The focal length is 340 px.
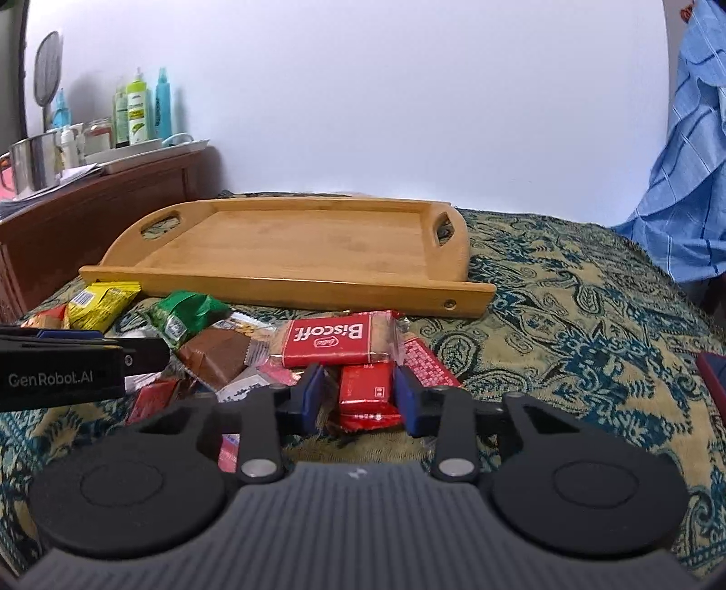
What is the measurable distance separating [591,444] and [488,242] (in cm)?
35.2

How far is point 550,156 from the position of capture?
55.6 cm

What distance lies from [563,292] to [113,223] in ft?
2.045

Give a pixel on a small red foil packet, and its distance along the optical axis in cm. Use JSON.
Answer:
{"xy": [365, 385], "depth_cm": 15.8}

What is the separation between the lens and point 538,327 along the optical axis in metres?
0.224

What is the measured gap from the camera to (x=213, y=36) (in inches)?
21.92

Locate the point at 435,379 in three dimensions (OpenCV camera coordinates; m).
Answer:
(0.040, 0.047, 0.173)

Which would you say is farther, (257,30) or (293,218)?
(257,30)

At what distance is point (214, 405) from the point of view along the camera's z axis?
0.260 ft

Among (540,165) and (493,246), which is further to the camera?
(540,165)

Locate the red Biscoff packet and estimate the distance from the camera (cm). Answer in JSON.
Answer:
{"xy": [328, 341], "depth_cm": 17.2}

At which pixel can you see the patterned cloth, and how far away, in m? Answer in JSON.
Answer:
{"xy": [566, 317], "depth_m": 0.236}

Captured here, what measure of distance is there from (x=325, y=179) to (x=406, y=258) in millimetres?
433

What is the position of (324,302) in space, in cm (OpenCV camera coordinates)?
(-2.5, 0.9, 23.9)

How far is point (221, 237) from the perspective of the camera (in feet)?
1.215

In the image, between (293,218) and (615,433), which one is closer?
(615,433)

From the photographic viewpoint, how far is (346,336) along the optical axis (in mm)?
175

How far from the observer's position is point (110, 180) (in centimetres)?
40.4

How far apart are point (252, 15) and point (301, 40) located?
0.146 meters

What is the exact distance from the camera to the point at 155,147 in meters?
0.514
